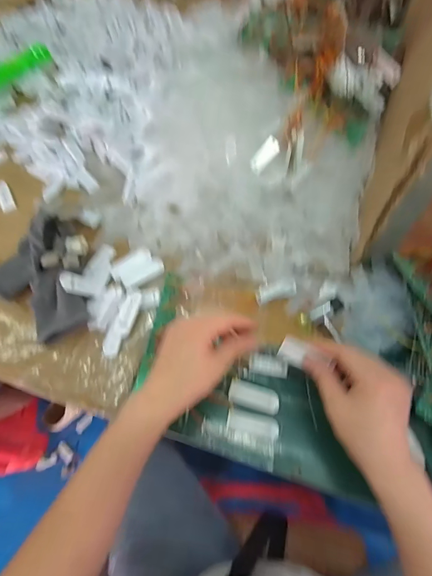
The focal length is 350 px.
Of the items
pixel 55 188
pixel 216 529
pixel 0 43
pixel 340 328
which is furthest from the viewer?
pixel 0 43

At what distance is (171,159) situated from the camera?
0.532m

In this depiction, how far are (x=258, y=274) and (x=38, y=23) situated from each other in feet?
2.667

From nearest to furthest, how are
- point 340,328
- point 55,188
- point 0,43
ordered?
point 340,328, point 55,188, point 0,43

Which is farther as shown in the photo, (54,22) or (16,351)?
(54,22)

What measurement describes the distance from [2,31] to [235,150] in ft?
2.312

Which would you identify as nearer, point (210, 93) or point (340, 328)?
point (340, 328)

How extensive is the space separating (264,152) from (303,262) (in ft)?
0.542

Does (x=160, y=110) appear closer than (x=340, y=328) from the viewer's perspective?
No

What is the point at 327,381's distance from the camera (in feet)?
1.136

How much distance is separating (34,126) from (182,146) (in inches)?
11.29

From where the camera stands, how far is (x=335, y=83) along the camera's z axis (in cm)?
47.0

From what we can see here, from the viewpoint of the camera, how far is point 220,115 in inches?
21.34

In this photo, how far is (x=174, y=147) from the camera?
1.775 ft

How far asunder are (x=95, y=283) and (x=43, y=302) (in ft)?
0.223

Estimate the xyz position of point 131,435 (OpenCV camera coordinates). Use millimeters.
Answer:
(-78, 136, 323)

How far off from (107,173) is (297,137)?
11.75 inches

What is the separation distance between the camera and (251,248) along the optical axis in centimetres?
48.7

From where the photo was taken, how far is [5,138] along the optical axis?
0.628 meters

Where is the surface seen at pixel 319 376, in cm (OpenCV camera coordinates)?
(10.4, 8.9, 35.4)

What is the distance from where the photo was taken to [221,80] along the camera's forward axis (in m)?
0.577

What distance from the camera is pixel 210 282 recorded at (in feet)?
1.550

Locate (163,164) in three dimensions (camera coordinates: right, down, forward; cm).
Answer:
(-7.8, -18.6, 53.0)
